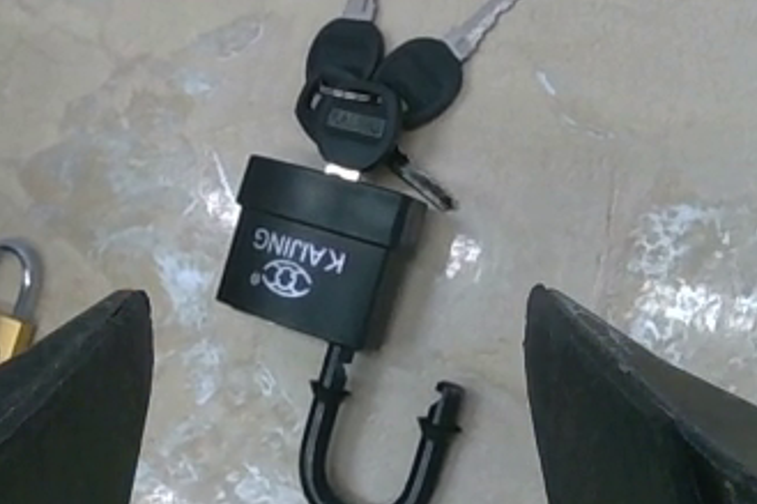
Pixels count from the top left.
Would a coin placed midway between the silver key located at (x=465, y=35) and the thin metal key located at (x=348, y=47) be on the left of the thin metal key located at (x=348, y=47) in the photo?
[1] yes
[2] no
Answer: 2
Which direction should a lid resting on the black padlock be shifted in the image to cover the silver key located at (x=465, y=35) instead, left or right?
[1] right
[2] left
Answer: 1
